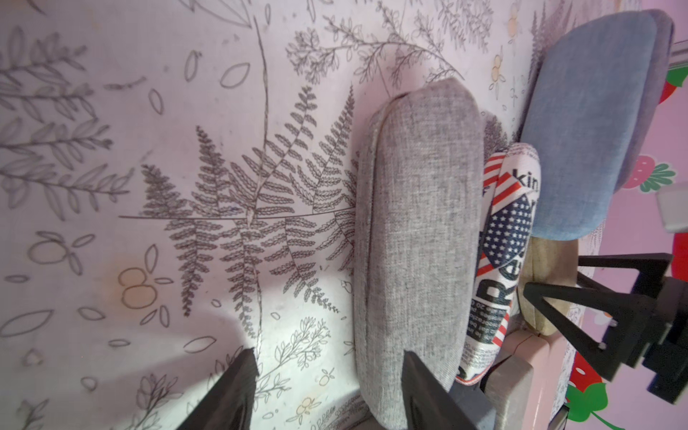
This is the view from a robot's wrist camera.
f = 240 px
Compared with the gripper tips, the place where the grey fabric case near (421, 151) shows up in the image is higher.
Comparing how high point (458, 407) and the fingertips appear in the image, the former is lower.
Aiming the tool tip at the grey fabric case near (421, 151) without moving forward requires 0.04 meters right and 0.07 meters up.
